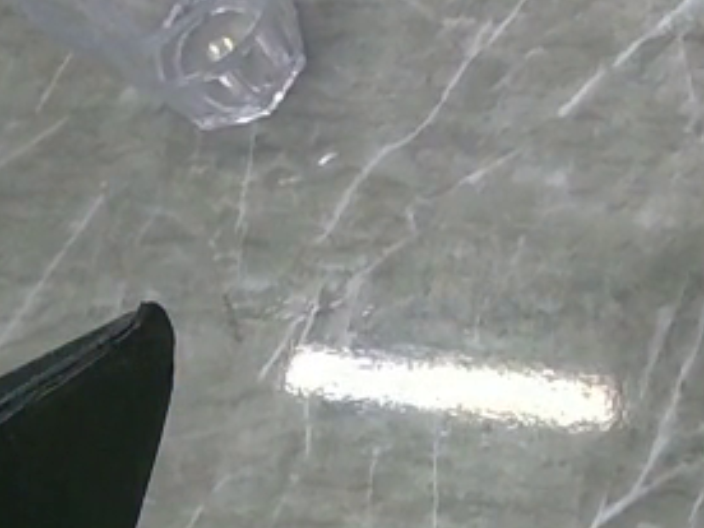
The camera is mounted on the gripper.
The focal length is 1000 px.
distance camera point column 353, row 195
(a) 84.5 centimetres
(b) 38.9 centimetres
(b)
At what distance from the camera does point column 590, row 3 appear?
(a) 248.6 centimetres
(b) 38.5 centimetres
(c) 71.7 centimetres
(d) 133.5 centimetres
(b)
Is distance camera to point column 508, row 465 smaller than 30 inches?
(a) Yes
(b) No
(a)
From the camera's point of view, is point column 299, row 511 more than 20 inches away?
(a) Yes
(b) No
(b)
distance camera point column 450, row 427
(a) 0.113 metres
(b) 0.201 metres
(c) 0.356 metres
(c)
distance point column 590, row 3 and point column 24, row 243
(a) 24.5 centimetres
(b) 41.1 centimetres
(a)
